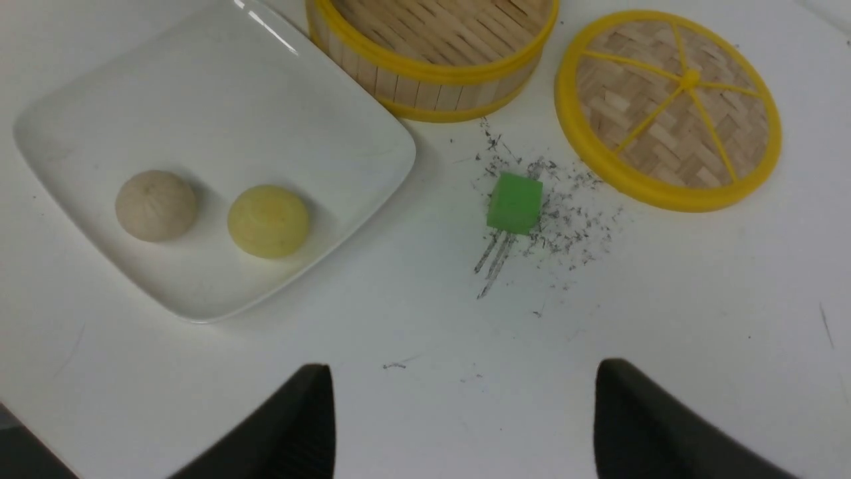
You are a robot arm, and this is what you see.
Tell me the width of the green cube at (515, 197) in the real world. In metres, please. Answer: Close to 0.037 m.
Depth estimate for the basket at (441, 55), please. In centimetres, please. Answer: The basket at (441, 55) sits about 45.0 cm away.
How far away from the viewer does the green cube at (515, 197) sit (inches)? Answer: Somewhere near 17.6 in.
